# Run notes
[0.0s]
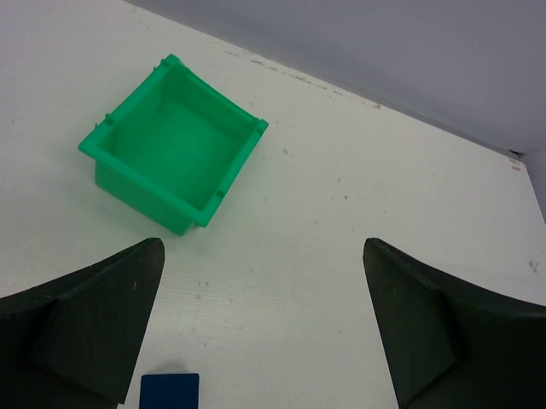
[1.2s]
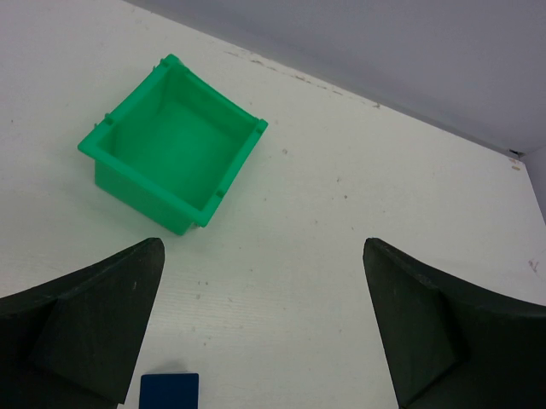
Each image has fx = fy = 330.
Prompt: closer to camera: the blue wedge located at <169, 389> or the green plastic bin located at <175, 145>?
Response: the blue wedge

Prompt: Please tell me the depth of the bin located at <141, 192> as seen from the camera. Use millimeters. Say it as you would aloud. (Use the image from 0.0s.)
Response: two hundred ninety-nine millimetres

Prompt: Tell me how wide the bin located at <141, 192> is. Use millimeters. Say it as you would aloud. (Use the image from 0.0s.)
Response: one hundred twenty-one millimetres

